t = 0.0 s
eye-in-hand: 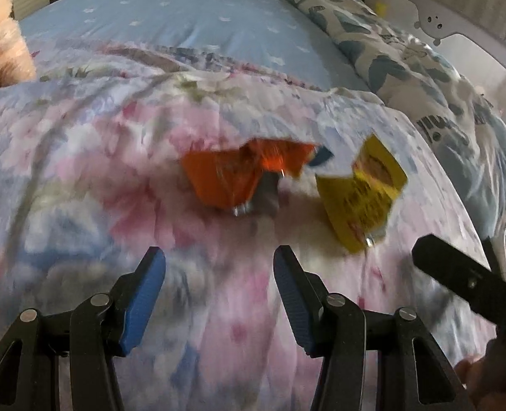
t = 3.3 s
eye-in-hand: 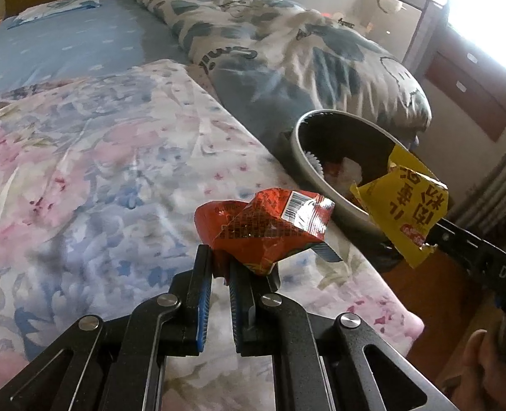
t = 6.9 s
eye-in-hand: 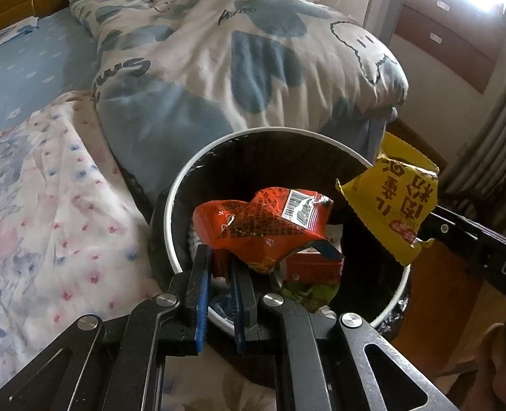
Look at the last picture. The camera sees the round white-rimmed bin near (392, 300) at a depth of 15.6 centimetres.
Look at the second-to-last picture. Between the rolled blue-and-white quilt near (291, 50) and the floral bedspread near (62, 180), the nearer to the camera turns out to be the floral bedspread.
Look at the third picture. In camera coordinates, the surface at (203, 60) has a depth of 29.6 centimetres.
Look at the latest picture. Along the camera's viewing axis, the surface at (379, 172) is 11.7 centimetres out.
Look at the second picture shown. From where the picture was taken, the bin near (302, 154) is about 25.4 centimetres away.
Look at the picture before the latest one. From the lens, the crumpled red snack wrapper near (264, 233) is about 9.9 centimetres away.
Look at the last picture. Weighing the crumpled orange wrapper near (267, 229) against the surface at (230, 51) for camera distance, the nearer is the crumpled orange wrapper near (267, 229).
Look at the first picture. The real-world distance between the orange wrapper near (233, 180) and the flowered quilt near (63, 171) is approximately 12.1 centimetres.
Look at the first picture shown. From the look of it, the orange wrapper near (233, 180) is 15.1 centimetres from the camera.
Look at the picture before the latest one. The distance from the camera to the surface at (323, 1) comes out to 86.2 centimetres.
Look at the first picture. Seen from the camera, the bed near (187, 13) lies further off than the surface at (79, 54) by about 27.8 centimetres.
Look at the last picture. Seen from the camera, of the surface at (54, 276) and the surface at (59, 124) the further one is the surface at (59, 124).
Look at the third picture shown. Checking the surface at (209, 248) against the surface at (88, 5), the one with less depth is the surface at (209, 248).
